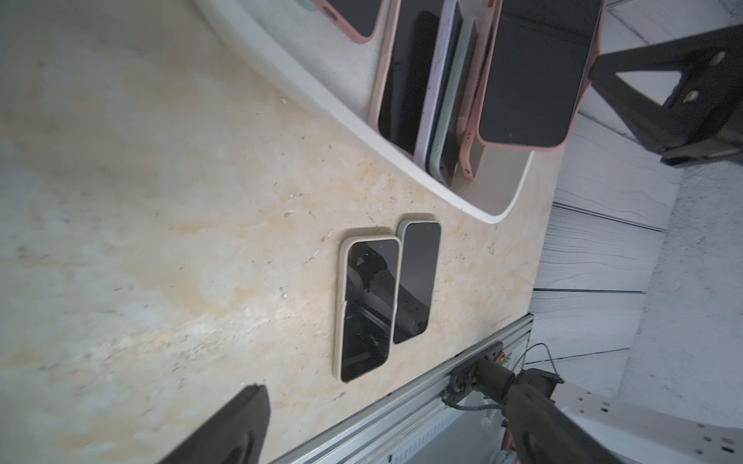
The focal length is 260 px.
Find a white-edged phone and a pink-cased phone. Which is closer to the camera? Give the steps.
White-edged phone: at (370, 260), depth ≈ 26.5 cm
Pink-cased phone: at (331, 16), depth ≈ 18.3 cm
Depths: 18.3 < 26.5
Answer: pink-cased phone
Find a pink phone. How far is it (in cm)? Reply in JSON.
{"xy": [354, 15], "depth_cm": 18.9}
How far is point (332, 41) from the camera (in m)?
0.199
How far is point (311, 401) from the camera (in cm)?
26.4
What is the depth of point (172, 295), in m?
0.169
